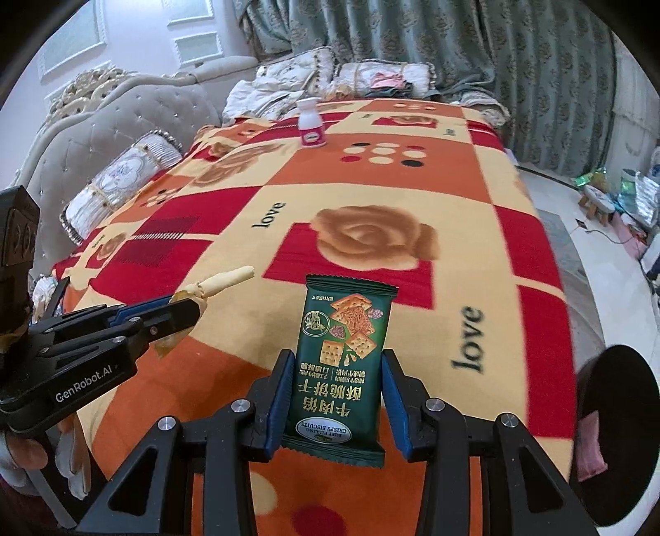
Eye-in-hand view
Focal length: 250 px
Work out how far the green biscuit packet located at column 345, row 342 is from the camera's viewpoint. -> 11.2 centimeters
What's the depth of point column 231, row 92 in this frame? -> 126.2 centimeters
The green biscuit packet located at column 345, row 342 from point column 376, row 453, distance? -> 5.1 centimeters
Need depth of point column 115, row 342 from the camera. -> 7.9 centimeters
